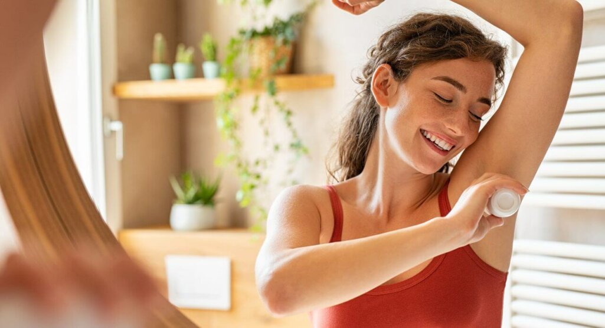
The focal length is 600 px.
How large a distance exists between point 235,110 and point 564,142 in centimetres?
121

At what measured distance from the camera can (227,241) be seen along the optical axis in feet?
6.23

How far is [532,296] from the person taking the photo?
1140 mm

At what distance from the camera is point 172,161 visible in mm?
2256

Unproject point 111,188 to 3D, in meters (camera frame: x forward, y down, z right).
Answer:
(2.04, 0.08, -0.65)

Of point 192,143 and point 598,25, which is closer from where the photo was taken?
point 598,25

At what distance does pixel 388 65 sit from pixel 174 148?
1.51 m

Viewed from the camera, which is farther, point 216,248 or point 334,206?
point 216,248

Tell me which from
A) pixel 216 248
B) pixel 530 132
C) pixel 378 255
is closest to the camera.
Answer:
pixel 378 255

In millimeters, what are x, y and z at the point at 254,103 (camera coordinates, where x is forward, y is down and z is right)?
(2027, -204, -162)

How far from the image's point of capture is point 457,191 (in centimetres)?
92

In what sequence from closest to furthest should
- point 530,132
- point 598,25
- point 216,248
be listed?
point 530,132 < point 598,25 < point 216,248

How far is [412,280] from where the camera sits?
34.2 inches

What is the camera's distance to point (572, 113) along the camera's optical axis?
108 centimetres

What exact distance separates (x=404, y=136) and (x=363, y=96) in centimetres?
21

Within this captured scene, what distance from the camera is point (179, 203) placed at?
205cm

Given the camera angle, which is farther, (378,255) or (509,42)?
(509,42)

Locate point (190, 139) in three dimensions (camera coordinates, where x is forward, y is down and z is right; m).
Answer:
(2.26, -0.09, -0.42)

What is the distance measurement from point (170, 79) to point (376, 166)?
50.4 inches

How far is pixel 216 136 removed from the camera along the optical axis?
2.18 meters

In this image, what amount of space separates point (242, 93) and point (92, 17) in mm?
550

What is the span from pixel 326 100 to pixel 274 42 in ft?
0.81

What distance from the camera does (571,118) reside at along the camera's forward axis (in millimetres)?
1073
